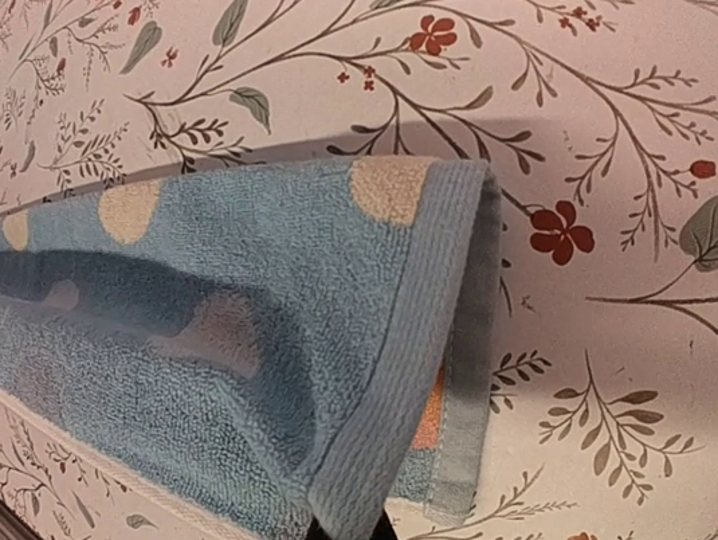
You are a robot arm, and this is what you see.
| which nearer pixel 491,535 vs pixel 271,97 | pixel 491,535 |
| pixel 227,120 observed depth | 17.2cm |
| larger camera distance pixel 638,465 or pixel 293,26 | pixel 293,26 |
